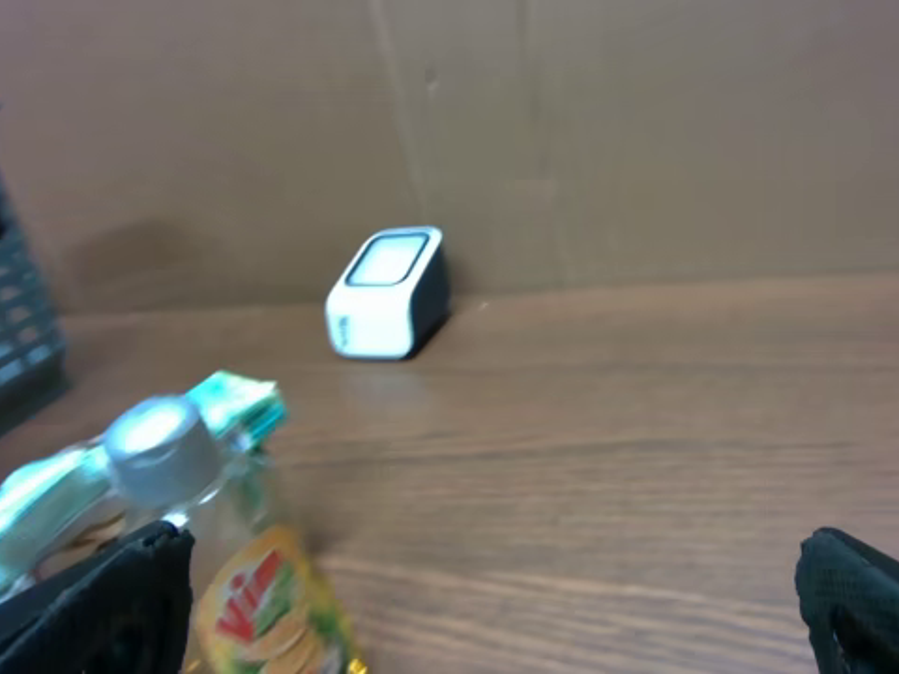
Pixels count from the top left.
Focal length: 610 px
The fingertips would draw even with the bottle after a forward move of 0.088 metres.
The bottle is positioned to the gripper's left.
